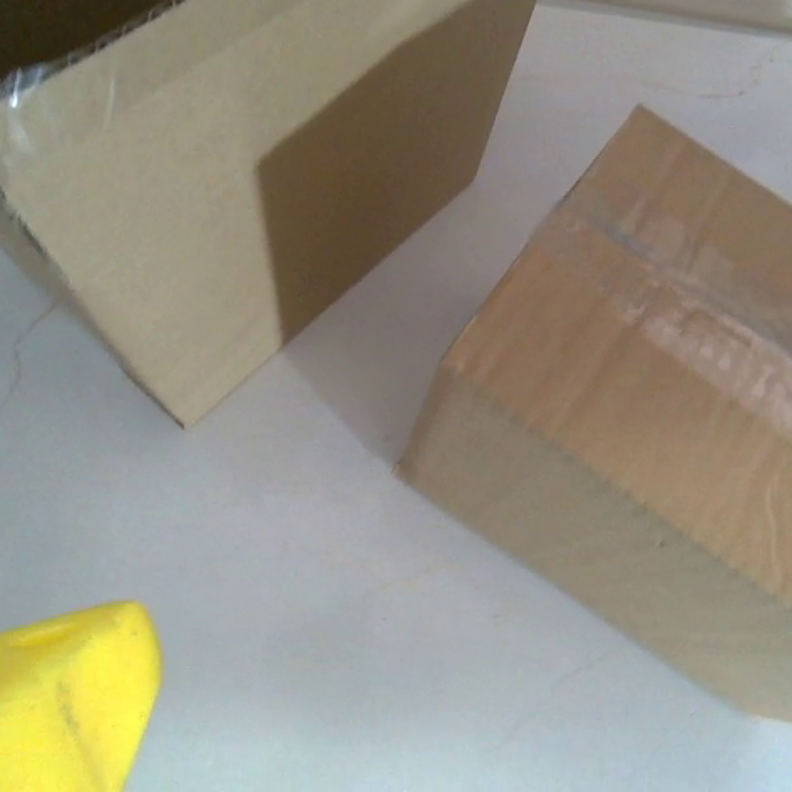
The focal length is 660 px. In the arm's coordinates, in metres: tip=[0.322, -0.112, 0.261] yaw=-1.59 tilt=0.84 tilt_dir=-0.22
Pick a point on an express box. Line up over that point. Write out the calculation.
Express box: at (725, 426)
Where the gripper would land: (377, 641)
Error right in the image ≈ 0.095 m
Error up in the image ≈ 0.062 m
Image right, in the arm's axes = (cos(yaw), sin(yaw)) = (cos(-1.59), sin(-1.59)) = (-0.019, -1.000)
Image up, in the arm's axes = (-sin(yaw), cos(yaw)) = (1.000, -0.019)
Move = error right × image right + error up × image up = 0.095 × (-0.019, -1.000) + 0.062 × (1.000, -0.019) = (0.060, -0.096) m
New position = tip + move = (0.322, -0.112) + (0.060, -0.096) = (0.382, -0.208) m
Length of the move = √(0.060² + (-0.096)²) = 0.113 m
Lined up to begin with (within 0.02 m)? 0.113 ≥ 0.02, so no
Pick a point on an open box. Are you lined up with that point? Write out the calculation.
Open box: at (221, 206)
Where the gripper would land: (377, 641)
Error right in the image ≈ -0.065 m
Error up in the image ≈ 0.130 m
Image right, in the arm's axes = (cos(yaw), sin(yaw)) = (cos(-1.59), sin(-1.59)) = (-0.019, -1.000)
Image up, in the arm's axes = (-sin(yaw), cos(yaw)) = (1.000, -0.019)
Move = error right × image right + error up × image up = -0.065 × (-0.019, -1.000) + 0.130 × (1.000, -0.019) = (0.131, 0.063) m
New position = tip + move = (0.322, -0.112) + (0.131, 0.063) = (0.453, -0.049) m
Length of the move = √(0.131² + 0.063²) = 0.145 m
Lined up (within 0.02 m)? 0.145 ≥ 0.02, so no
